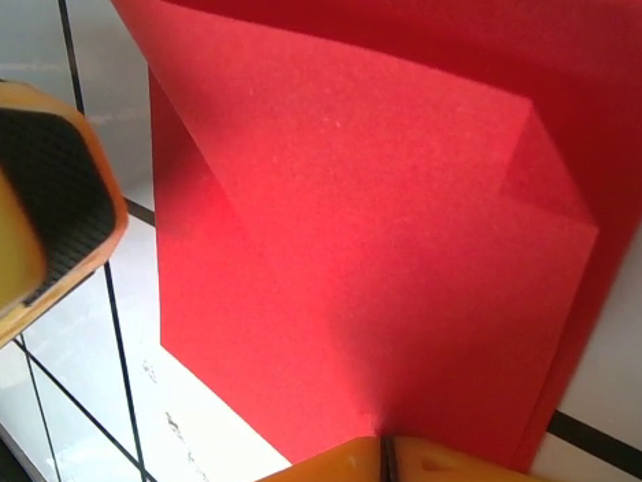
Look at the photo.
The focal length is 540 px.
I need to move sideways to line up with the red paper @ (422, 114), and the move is 3mm right.
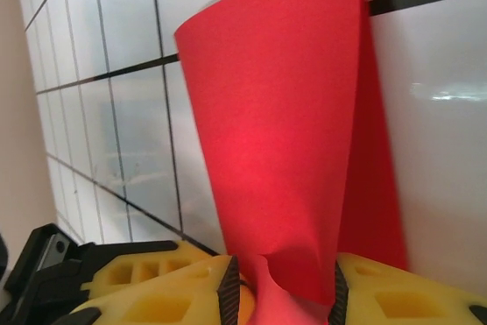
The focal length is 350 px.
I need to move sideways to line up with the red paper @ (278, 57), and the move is 1mm left.
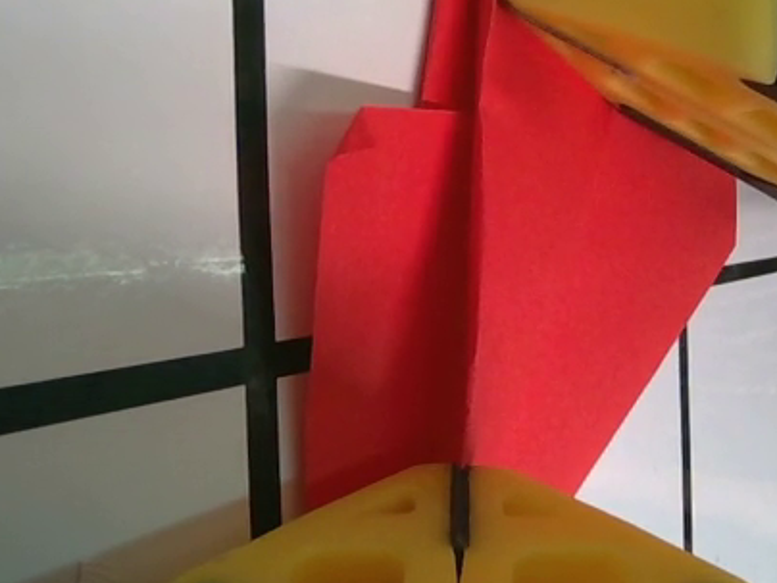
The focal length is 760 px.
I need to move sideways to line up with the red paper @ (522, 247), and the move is 9mm right.
